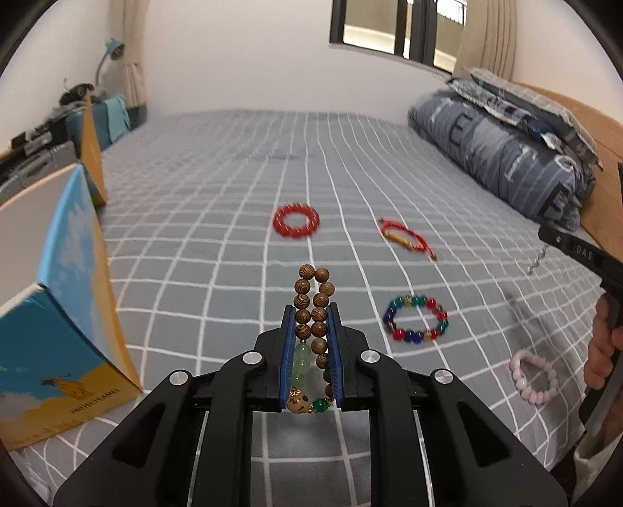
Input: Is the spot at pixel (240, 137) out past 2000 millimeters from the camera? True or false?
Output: false
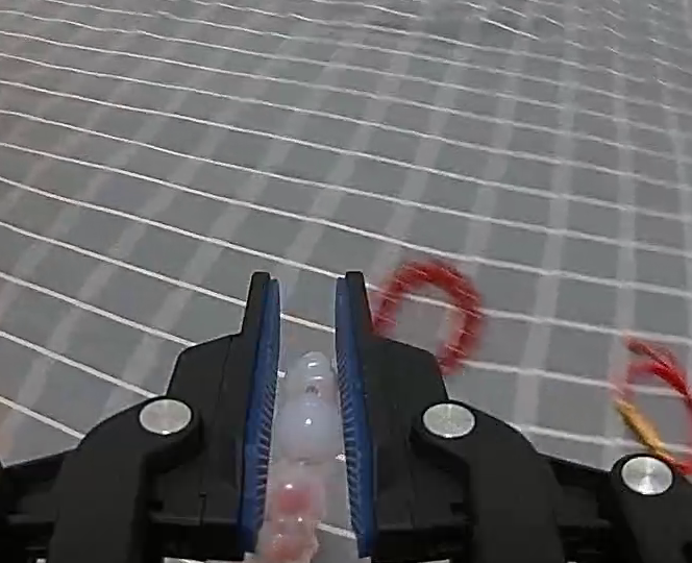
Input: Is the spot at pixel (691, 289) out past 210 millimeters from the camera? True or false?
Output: true
